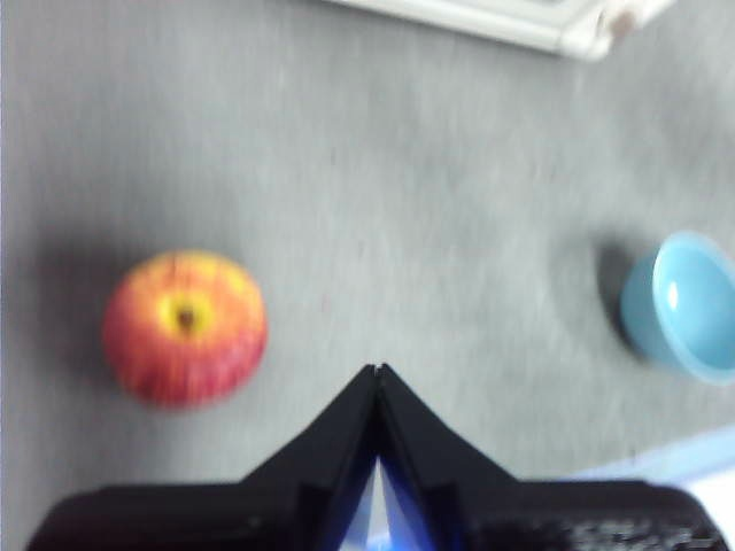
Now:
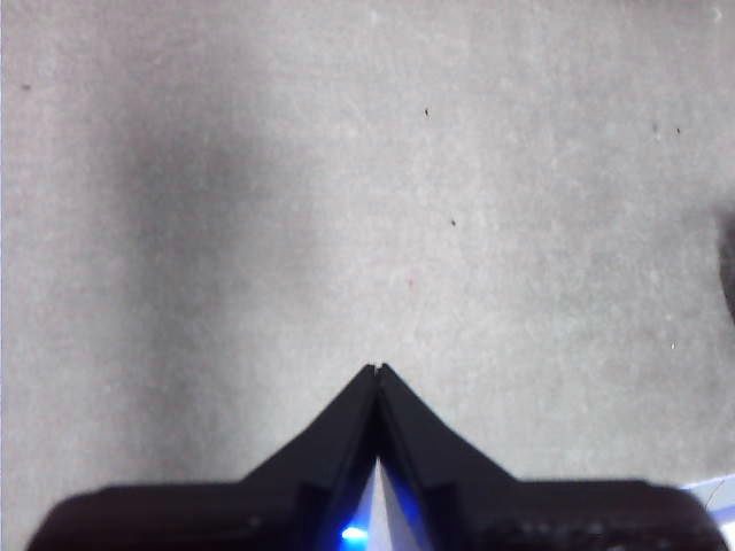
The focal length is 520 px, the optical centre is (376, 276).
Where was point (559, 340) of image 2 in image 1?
[461, 351]
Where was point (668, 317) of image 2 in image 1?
[557, 327]
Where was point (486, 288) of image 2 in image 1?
[393, 306]
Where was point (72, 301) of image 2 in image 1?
out of view
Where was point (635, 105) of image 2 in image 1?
[514, 152]
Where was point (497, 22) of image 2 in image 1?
[391, 85]
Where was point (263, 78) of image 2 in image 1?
[184, 129]
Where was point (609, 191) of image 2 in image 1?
[496, 222]
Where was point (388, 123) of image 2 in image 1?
[299, 166]
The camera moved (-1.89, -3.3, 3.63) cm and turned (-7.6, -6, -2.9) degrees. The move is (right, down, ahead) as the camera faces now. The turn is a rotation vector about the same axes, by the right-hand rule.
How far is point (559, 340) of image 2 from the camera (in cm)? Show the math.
In image 1: (461, 351)
Lens distortion: small
Without the rotation = (461, 351) rotated by (7.6, 6, 2.9) degrees = (515, 288)
Parallax in y = 288 - 340 = -52 px
Pixels from centre = 288 - 276 = 12 px
Depth = (focal length * move down - pixels from centre * move ahead) / parallax = (520 * (-3.3) - 12 * 3.63) / (-52) = (-1716 - 43.56) / (-52) = -1759.56 / (-52) = 33.8 cm
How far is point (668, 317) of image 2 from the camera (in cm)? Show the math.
In image 1: (557, 327)
Lens distortion: small
Without the rotation = (557, 327) rotated by (7.6, 6, 2.9) degrees = (618, 269)
Parallax in x = 618 - 668 = -50 px
Pixels from centre = 618 - 376 = 242 px
Depth = (focal length * move right - pixels from centre * move ahead) / parallax = (520 * (-1.89) - 242 * 3.63) / (-50) = (-982.8 - 878.46) / (-50) = -1861.26 / (-50) = 37.2 cm
